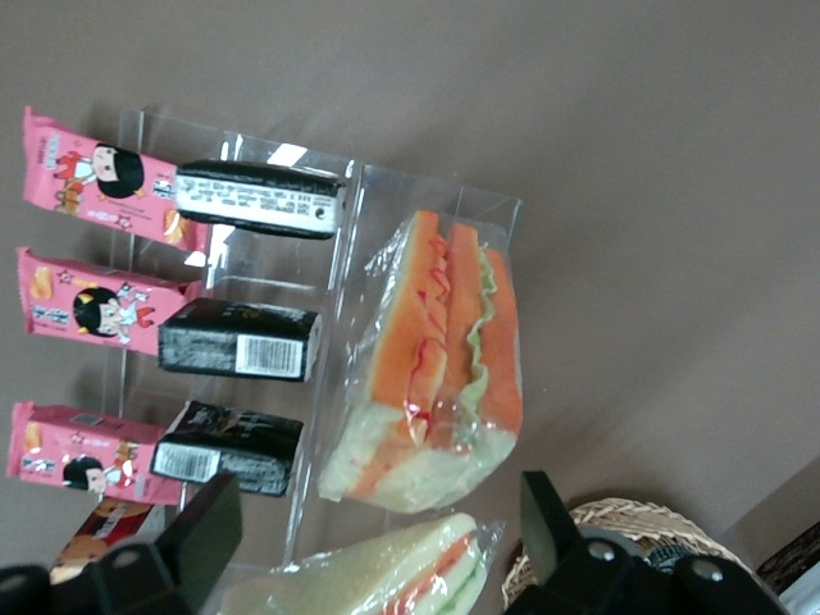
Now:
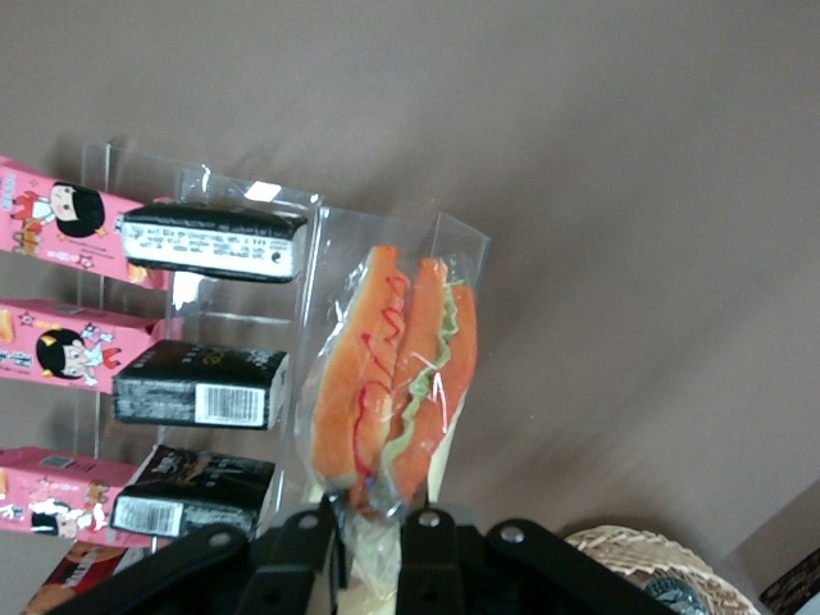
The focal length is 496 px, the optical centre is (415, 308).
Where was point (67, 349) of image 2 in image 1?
[103, 307]
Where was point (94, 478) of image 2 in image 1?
[123, 435]
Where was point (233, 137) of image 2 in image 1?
[264, 108]
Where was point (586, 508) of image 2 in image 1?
[593, 480]
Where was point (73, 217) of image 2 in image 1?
[114, 177]
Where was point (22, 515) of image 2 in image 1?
[54, 469]
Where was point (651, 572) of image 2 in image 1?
[656, 538]
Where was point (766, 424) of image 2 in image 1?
[769, 402]
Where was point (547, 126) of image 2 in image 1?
[568, 105]
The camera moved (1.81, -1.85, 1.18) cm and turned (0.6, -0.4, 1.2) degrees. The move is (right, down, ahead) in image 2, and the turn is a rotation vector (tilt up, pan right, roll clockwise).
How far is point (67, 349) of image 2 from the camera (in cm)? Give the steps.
Same point in image 1: (103, 307)
Lens distortion: small
With the camera's turn undone = (103, 307) rotated by (-0.6, 0.4, -1.2) degrees = (108, 319)
Parallax in x = 108 - 67 = 41 px
Pixels from centre = 108 - 415 = -307 px
Depth = (focal length * move right - pixels from centre * move ahead) / parallax = (496 * 1.81 - (-307) * 1.18) / 41 = (897.76 - (-362.26)) / 41 = 1260.02 / 41 = 30.7 cm
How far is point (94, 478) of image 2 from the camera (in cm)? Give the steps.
Same point in image 1: (123, 435)
Lens distortion: small
With the camera's turn undone = (123, 435) rotated by (-0.6, 0.4, -1.2) degrees = (130, 446)
Parallax in x = 130 - 94 = 36 px
Pixels from centre = 130 - 415 = -285 px
Depth = (focal length * move right - pixels from centre * move ahead) / parallax = (496 * 1.81 - (-285) * 1.18) / 36 = (897.76 - (-336.3)) / 36 = 1234.06 / 36 = 34.3 cm
